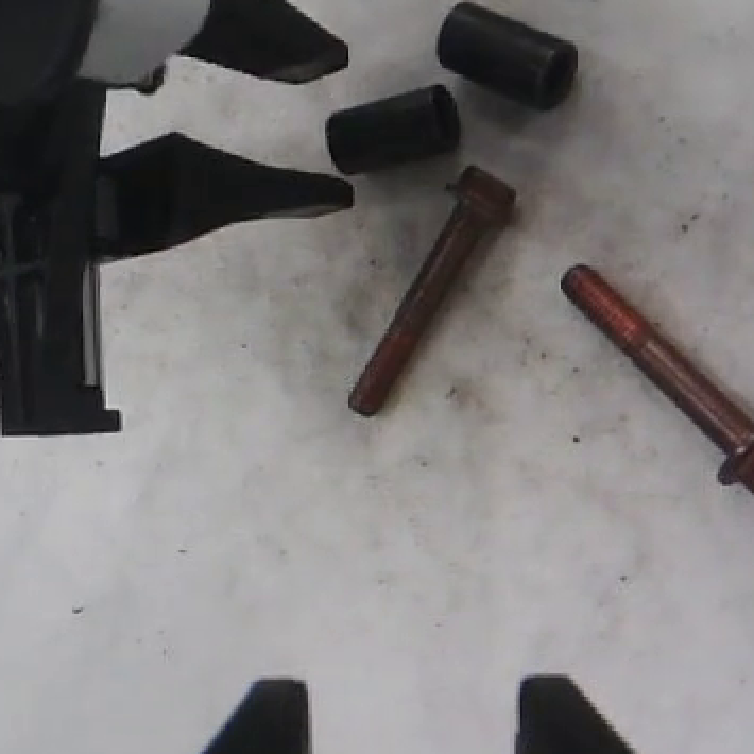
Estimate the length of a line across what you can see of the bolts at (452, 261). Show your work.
Actual span ≈ 7.1 cm
Edge pixels: (377, 413), (494, 179)
Apparent span = √((494 - 377)² + (413 - 179)²) = 262 px
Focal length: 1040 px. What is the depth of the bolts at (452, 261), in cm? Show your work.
Depth = focal length · actual span / apparent span = 1040 · 7.1 / 262 = 28.2 cm
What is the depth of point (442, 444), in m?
0.285
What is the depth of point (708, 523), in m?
0.251
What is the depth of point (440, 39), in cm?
27.5
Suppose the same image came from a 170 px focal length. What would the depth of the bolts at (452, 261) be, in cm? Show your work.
Depth = focal length · actual span / apparent span = 170 · 7.1 / 262 = 4.6 cm
